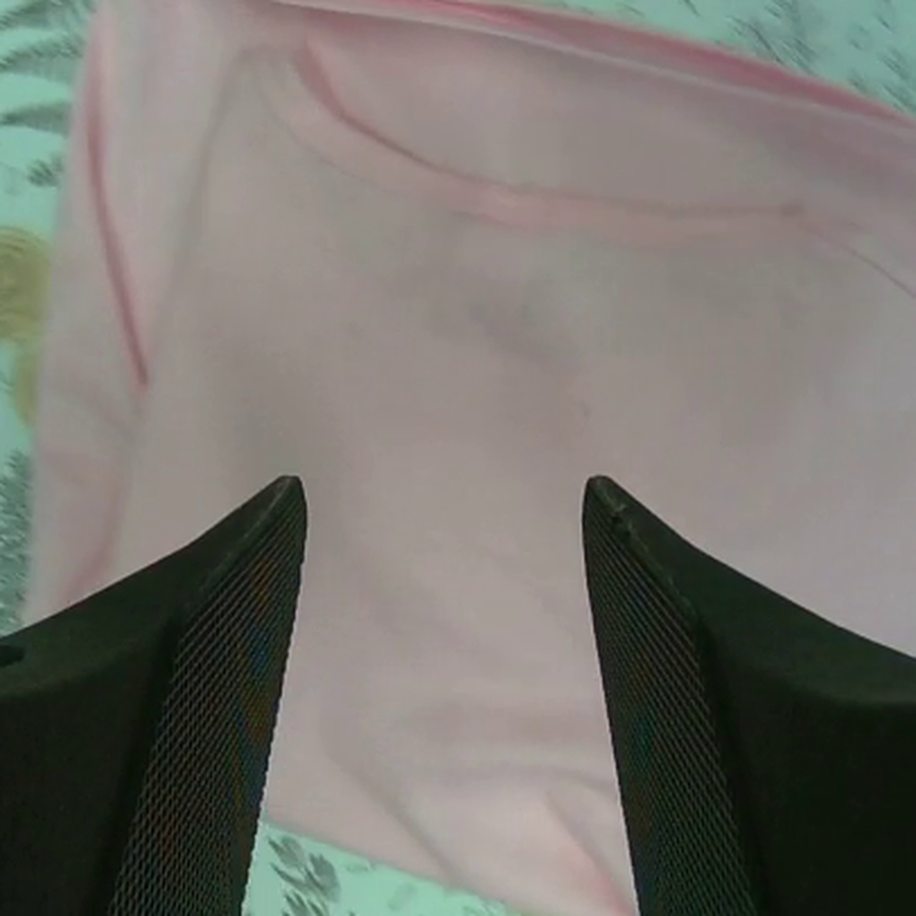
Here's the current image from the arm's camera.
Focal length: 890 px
What's the lateral misalignment of the pink t-shirt at pixel column 420, row 244 relative to the jaws? I need it in cm. Round it. Reply in plain English. Answer: The side-to-side move that centers the gripper on the pink t-shirt at pixel column 420, row 244 is 1 centimetre left.
What's the along-axis gap between the gripper tips and the pink t-shirt at pixel column 420, row 244? I need it in cm. Round it. Reply in plain English. Answer: The approach depth from the fingertips to the pink t-shirt at pixel column 420, row 244 is about 15 centimetres.
